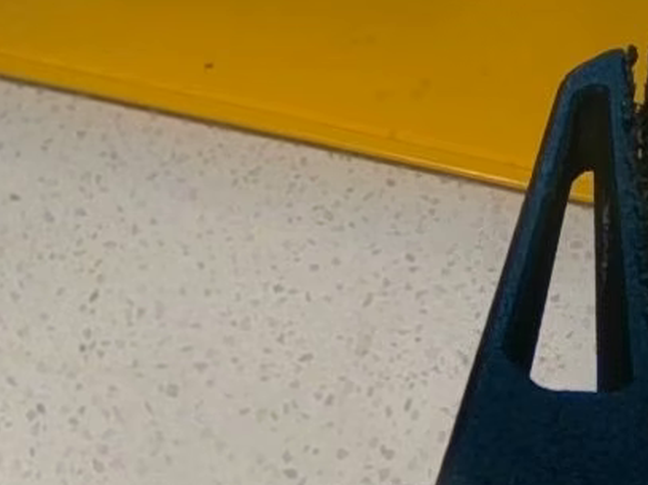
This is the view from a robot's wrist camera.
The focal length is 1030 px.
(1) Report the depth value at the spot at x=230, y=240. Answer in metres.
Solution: That's 0.377 m.
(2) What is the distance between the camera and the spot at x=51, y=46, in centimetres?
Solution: 41.3 cm, roughly.
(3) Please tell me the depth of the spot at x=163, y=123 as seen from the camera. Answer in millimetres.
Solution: That's 397 mm.
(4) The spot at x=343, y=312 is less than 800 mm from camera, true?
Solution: yes
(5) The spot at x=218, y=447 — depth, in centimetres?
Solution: Roughly 35.5 cm from the viewpoint.
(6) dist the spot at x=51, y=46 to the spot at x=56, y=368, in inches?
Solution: It's about 4.9 in.
